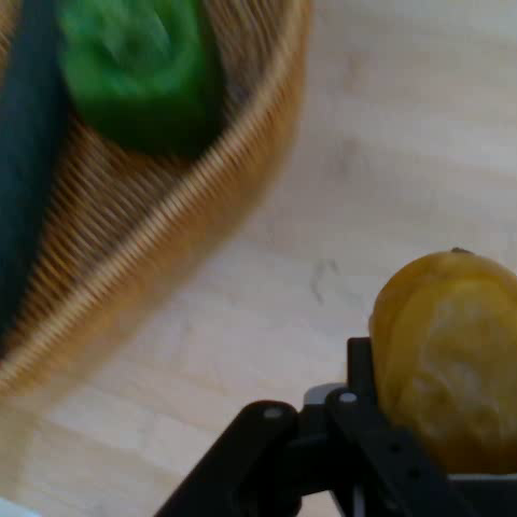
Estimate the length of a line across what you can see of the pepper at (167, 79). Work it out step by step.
Real span ≈ 7.8 cm
Edge pixels: (64, 79), (224, 79)
Span in pixels = 224 − 64 = 160 px
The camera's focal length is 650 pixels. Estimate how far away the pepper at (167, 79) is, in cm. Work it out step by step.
Distance from the camera = focal length × real span ÷ span in pixels = 650 × 7.8 ÷ 160 = 31.7 cm
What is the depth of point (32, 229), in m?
0.30
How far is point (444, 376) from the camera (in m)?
0.14
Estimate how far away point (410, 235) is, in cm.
33.4
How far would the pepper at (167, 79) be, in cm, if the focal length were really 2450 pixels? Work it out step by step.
Distance from the camera = focal length × real span ÷ span in pixels = 2450 × 7.8 ÷ 160 = 119.4 cm
